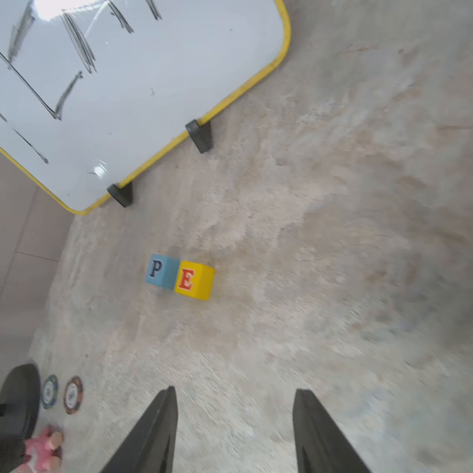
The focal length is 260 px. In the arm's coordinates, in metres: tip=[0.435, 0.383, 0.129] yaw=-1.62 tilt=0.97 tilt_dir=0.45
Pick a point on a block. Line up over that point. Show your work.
Block: at (194, 280)
Spot straight below the gripper: (327, 379)
Error right in the picture ≈ -0.106 m
Error up in the picture ≈ 0.075 m
Picture right, in the arm's axes = (cos(yaw), sin(yaw)) = (cos(-1.62), sin(-1.62)) = (-0.049, -0.999)
Picture up, in the arm's axes = (-sin(yaw), cos(yaw)) = (0.999, -0.049)
Move = error right * picture right + error up * picture up = -0.106 * (-0.049, -0.999) + 0.075 * (0.999, -0.049) = (0.080, 0.102) m
Target = tip + move = (0.435, 0.383) + (0.080, 0.102) = (0.515, 0.485) m
Distance to move = sqrt(0.080^2 + 0.102^2) = 0.130 m
Already lined up (within 0.02 m)? 0.130 >= 0.02, so no
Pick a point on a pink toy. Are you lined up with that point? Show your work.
Pink toy: at (45, 457)
Spot straight below the gripper: (327, 379)
Error right in the picture ≈ -0.354 m
Error up in the picture ≈ -0.100 m
Picture right, in the arm's axes = (cos(yaw), sin(yaw)) = (cos(-1.62), sin(-1.62)) = (-0.049, -0.999)
Picture up, in the arm's axes = (-sin(yaw), cos(yaw)) = (0.999, -0.049)
Move = error right * picture right + error up * picture up = -0.354 * (-0.049, -0.999) + (-0.100) * (0.999, -0.049) = (-0.083, 0.359) m
Target = tip + move = (0.435, 0.383) + (-0.083, 0.359) = (0.352, 0.742) m
Distance to move = sqrt((-0.083)^2 + 0.359^2) = 0.368 m
Lined up (within 0.02 m)? 0.368 >= 0.02, so no
